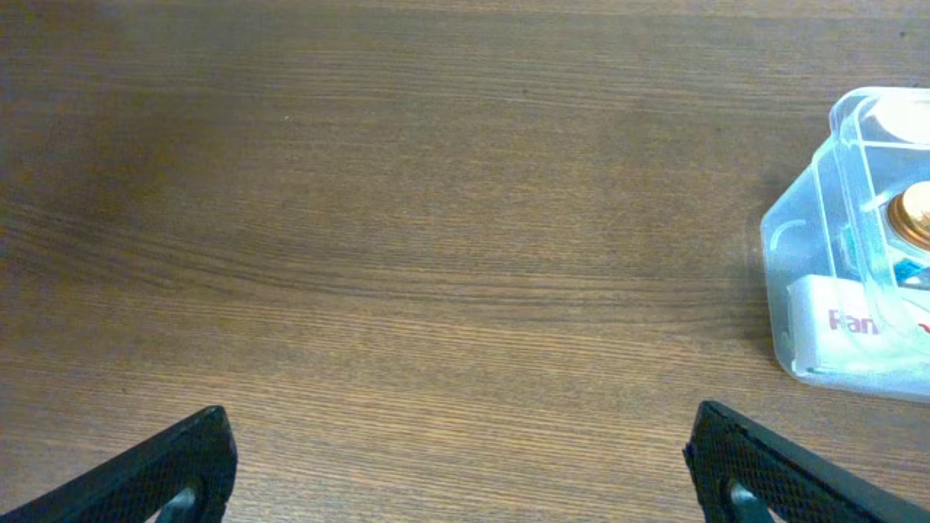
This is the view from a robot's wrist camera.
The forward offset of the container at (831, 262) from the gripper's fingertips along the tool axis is 6.3 inches.
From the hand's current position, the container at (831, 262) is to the right.
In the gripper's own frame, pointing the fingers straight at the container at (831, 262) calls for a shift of 7.9 inches to the right and 1.6 inches down.
